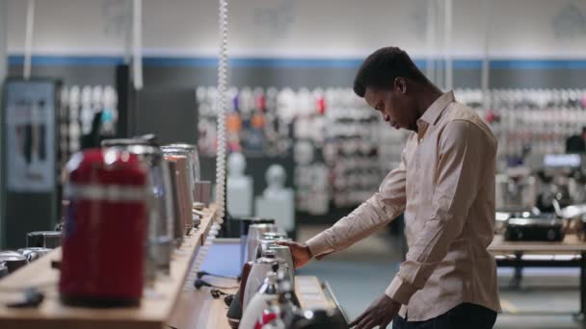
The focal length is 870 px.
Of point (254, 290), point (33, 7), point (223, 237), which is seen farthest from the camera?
point (33, 7)

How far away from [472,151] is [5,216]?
774cm

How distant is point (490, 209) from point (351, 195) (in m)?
10.6

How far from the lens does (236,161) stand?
11719 mm

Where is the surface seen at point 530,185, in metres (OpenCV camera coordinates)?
(2.36, 0.21, 8.65)

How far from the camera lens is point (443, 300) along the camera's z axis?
287 centimetres

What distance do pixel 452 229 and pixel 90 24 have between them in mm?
11124

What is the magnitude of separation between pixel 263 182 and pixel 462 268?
356 inches

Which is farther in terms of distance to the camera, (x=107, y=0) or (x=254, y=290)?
(x=107, y=0)

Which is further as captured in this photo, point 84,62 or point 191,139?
point 84,62

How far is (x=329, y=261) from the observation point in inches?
461

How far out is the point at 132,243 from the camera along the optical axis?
1361mm

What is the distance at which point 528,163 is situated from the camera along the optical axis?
8719mm

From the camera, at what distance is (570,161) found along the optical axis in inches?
340

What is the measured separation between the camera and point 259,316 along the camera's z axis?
2133mm

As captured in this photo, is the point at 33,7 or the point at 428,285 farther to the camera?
the point at 33,7

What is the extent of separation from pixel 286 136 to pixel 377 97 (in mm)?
10228

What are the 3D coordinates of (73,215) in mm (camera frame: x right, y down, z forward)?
(-349, 81, 1388)

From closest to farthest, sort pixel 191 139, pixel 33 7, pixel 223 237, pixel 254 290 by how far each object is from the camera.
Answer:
pixel 254 290, pixel 223 237, pixel 191 139, pixel 33 7

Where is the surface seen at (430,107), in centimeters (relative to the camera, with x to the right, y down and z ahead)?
(46, -19, 294)

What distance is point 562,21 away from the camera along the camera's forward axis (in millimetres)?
13305

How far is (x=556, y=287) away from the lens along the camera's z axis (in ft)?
31.5

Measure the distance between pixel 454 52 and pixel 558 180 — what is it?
15.6ft
